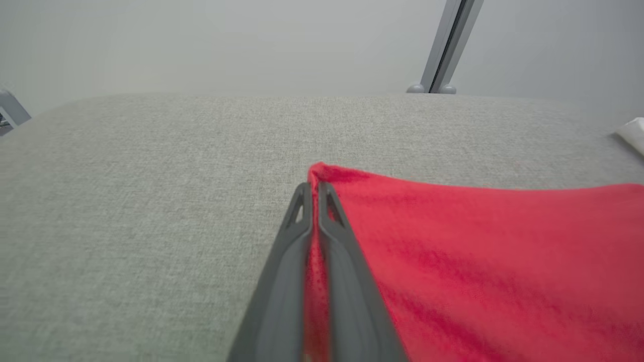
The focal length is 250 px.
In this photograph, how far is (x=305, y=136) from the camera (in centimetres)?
20.7

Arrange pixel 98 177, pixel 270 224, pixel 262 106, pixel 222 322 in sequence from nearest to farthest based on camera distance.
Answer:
pixel 222 322 → pixel 270 224 → pixel 98 177 → pixel 262 106

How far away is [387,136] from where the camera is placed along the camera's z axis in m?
0.21

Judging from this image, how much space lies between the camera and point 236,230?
0.14 m

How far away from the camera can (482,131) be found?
0.708 feet

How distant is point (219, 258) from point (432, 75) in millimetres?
572

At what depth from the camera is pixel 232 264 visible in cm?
12.4

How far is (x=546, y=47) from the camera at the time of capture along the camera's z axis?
1.613 ft

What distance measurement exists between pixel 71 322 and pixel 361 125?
21.8 centimetres

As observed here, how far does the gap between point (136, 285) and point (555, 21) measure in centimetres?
73.4

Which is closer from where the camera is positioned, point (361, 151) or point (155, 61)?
point (361, 151)

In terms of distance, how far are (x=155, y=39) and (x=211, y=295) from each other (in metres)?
0.57

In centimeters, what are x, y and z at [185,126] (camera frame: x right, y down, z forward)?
(-12.0, -4.1, 21.7)

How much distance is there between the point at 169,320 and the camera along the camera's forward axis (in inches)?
4.16

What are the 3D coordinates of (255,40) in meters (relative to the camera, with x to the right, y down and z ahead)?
(-0.130, -0.262, 0.487)

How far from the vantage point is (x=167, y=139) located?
7.97 inches

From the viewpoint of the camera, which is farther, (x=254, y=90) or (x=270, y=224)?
(x=254, y=90)

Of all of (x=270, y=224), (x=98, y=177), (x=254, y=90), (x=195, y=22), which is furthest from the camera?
(x=254, y=90)

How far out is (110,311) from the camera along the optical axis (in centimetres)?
10.7

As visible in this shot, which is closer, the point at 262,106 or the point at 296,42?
the point at 262,106

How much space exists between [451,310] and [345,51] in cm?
50.5

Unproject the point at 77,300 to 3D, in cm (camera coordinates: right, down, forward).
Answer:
(-11.5, 6.0, 11.0)

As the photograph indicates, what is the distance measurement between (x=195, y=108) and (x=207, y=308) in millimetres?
196
